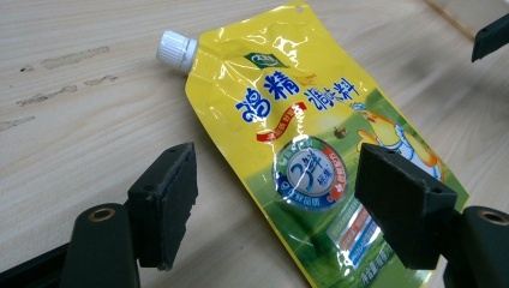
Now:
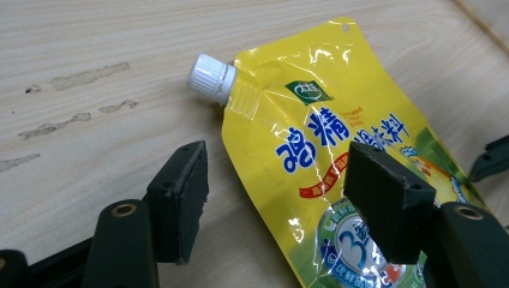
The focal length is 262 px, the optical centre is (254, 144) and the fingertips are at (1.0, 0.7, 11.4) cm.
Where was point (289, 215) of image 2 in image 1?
[248, 154]
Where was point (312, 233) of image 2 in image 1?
[268, 167]
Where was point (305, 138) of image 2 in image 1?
[261, 96]
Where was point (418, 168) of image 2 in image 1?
[364, 117]
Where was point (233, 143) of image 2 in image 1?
[197, 100]
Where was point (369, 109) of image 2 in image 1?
[321, 74]
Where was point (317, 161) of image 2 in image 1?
[272, 112]
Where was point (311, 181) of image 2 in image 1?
[267, 128]
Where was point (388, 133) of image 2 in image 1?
[339, 93]
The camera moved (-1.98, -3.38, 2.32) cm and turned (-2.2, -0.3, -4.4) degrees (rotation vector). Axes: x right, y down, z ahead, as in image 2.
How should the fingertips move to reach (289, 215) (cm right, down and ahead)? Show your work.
Match in image 1: (248, 154)
Lens distortion: small
Without the rotation = (248, 154) rotated by (2.2, 0.3, 4.4) degrees = (249, 144)
Disparity in y = 144 - 215 = -71 px
Pixels from centre = 144 - 144 = 0 px
Depth = (focal length × move down - pixels from centre × move ahead) / disparity = (262 × (-3.38) - 0 × 2.32) / (-71) = (-885.56 - 0) / (-71) = -885.56 / (-71) = 12.5 cm
Right of the camera = (x - centre x) × depth / focal length = (289 - 254) × 12.5 / 262 = 1.7 cm
Down from the camera = (y - centre y) × depth / focal length = (215 - 144) × 12.5 / 262 = 3.4 cm
From the fingertips = (right, down, depth) - fingertips = (1.7, 3.4, 12.5) - (1.0, 0.7, 11.4) = (0.7, 2.7, 1.1) cm
Would closing now pinch that exact spot? no
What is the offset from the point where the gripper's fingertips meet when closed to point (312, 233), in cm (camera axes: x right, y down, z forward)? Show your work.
Match in image 1: (268, 167)
Lens distortion: small
Without the rotation = (268, 167) rotated by (2.2, 0.3, 4.4) degrees = (268, 158)
Disparity in y = 158 - 233 = -75 px
Pixels from centre = 158 - 144 = 14 px
Depth = (focal length × move down - pixels from centre × move ahead) / disparity = (262 × (-3.38) - 14 × 2.32) / (-75) = (-885.56 - 32.48) / (-75) = -918.04 / (-75) = 12.2 cm
Right of the camera = (x - centre x) × depth / focal length = (312 - 254) × 12.2 / 262 = 2.7 cm
Down from the camera = (y - centre y) × depth / focal length = (233 - 144) × 12.2 / 262 = 4.1 cm
From the fingertips = (right, down, depth) - fingertips = (2.7, 4.1, 12.2) - (1.0, 0.7, 11.4) = (1.7, 3.4, 0.8) cm
Would closing now pinch that exact spot? no
